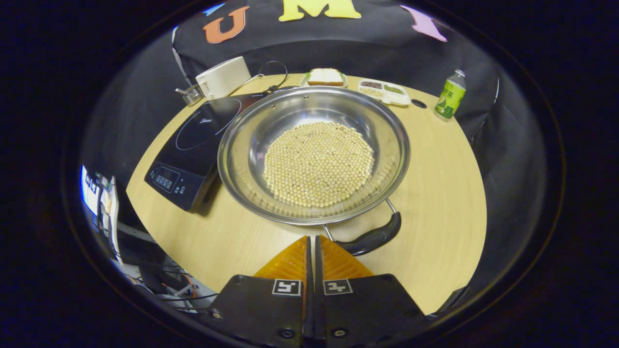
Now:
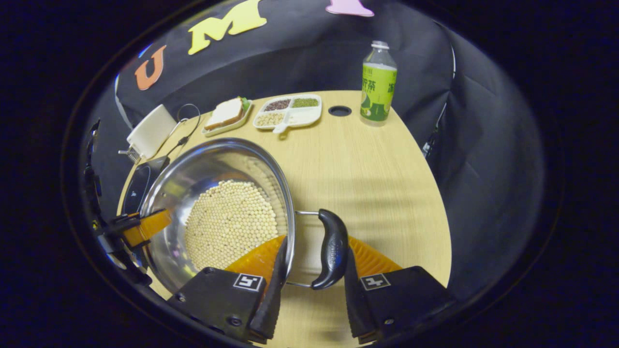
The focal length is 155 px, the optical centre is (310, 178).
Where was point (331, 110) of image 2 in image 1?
[412, 101]
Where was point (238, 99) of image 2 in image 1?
[333, 70]
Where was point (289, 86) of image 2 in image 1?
[371, 73]
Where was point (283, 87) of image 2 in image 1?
[365, 72]
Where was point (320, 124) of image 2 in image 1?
[408, 108]
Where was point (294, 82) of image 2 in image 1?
[376, 71]
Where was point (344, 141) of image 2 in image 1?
[427, 124]
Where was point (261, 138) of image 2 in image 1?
hidden
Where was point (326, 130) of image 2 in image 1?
[414, 113]
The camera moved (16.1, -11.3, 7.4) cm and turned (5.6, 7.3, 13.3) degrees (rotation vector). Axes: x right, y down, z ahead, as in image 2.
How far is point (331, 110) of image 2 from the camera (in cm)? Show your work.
In image 1: (412, 101)
Lens distortion: too large to triangulate
Depth by eye: about 34.8 cm
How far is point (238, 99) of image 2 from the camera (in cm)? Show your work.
In image 1: (333, 70)
Lens distortion: too large to triangulate
Depth by eye: about 39.4 cm
